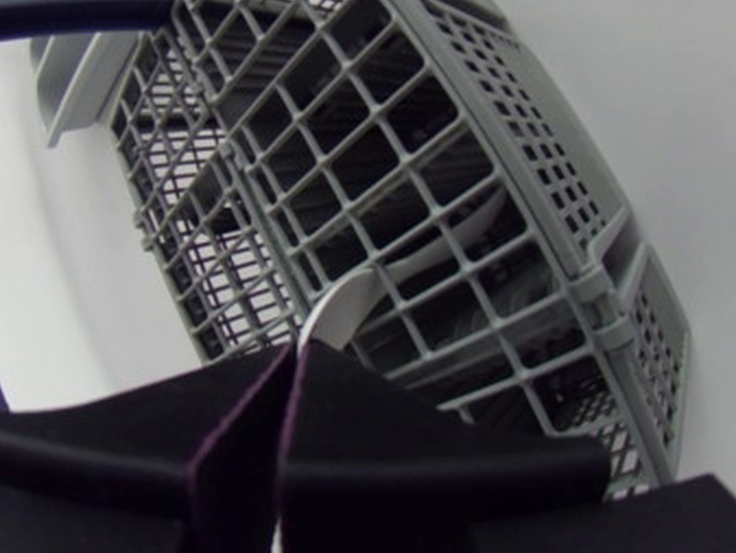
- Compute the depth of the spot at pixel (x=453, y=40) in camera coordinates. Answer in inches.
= 4.9
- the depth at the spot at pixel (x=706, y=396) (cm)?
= 18.4
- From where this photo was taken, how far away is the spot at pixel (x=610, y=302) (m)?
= 0.095
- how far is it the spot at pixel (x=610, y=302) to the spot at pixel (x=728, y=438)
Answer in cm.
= 16.4
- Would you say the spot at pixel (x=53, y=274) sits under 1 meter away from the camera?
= Yep.
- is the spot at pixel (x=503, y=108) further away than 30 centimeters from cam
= Nope.
